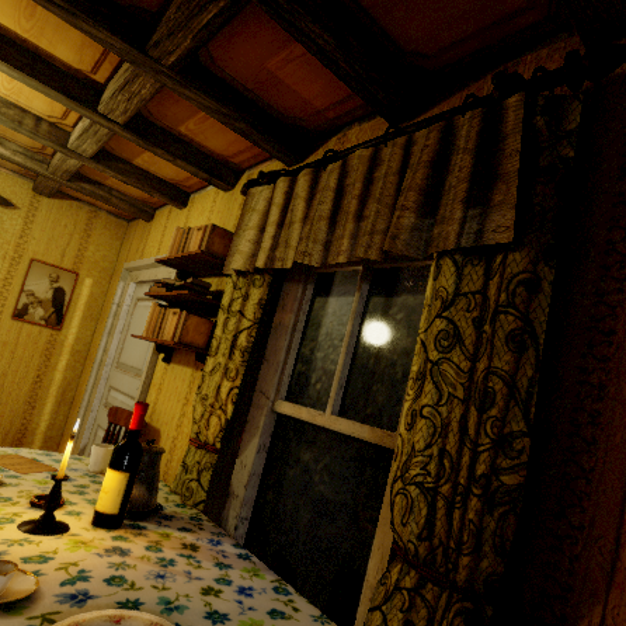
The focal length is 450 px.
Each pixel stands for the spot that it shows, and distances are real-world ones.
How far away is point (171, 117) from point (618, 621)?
311cm

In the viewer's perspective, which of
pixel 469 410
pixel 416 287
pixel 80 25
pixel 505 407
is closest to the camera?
pixel 505 407

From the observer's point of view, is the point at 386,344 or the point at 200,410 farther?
the point at 200,410

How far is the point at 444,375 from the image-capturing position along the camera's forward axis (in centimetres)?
126

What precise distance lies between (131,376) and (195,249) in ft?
5.59

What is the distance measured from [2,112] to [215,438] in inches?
105

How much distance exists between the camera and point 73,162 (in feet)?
12.4

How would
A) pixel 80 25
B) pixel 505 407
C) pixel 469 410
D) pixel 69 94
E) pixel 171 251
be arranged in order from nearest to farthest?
pixel 505 407, pixel 469 410, pixel 80 25, pixel 69 94, pixel 171 251

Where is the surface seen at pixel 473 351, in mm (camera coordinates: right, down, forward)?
(460, 112, 1228)

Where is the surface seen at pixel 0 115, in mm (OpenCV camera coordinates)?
(-2007, -1261, 3319)

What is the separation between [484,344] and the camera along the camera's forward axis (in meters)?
1.19

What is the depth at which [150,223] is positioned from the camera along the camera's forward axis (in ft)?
15.5

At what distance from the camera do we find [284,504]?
1.98m

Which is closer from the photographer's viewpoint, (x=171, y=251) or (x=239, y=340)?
(x=239, y=340)

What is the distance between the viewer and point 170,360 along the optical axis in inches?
131

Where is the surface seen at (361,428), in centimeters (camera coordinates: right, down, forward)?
(19, 46, 171)

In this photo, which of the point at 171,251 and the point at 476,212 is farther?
the point at 171,251

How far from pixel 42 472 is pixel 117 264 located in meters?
3.44

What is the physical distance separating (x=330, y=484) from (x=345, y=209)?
1.12 meters

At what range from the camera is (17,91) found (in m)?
3.18

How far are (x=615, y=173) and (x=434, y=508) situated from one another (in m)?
1.07

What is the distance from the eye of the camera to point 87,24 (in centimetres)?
210

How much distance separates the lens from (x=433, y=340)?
1.31 meters
